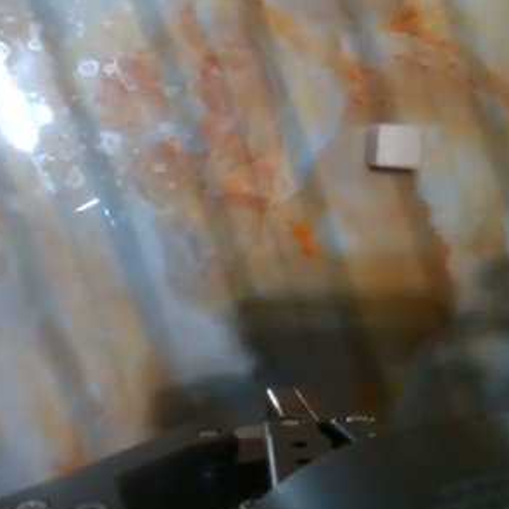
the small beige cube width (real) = 2.3 cm
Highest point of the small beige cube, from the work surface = 1.8 cm
